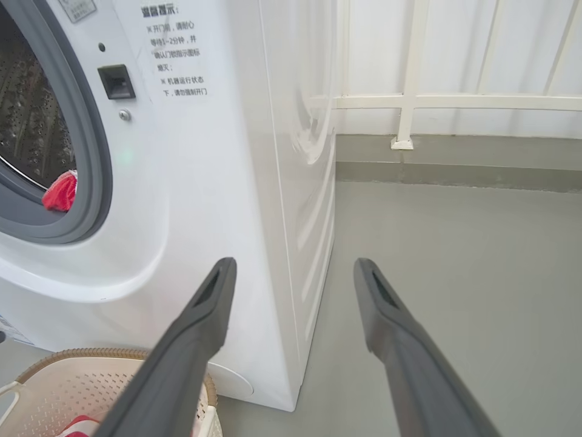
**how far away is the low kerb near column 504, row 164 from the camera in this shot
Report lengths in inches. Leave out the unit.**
37.1

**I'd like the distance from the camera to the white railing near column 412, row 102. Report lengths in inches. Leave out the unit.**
41.1

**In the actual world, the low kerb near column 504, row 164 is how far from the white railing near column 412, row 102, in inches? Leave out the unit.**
13.9

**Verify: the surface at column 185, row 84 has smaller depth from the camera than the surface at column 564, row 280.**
Yes

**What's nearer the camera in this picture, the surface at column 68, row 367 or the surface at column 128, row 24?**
surface at column 128, row 24

